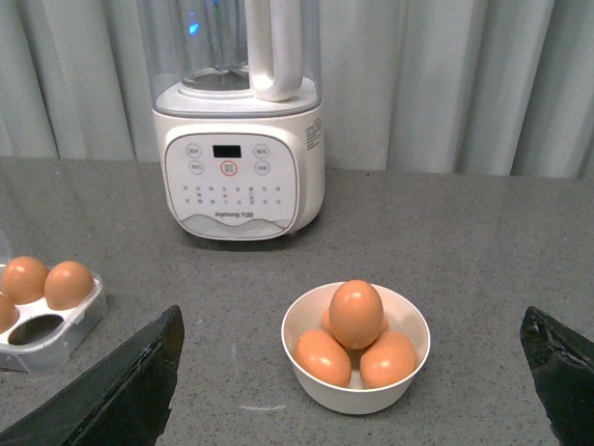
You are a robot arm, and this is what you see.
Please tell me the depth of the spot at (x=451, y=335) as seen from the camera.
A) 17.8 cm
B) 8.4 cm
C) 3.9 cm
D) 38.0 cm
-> D
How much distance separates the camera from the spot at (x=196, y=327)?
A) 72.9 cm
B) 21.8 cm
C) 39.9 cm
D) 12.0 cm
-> C
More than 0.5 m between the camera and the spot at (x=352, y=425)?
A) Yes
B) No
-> B
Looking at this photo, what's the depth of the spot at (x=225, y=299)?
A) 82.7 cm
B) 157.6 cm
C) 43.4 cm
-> C
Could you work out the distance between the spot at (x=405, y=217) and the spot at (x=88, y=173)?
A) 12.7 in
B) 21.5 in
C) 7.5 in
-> B
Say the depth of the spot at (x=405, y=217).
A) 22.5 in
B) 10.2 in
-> A
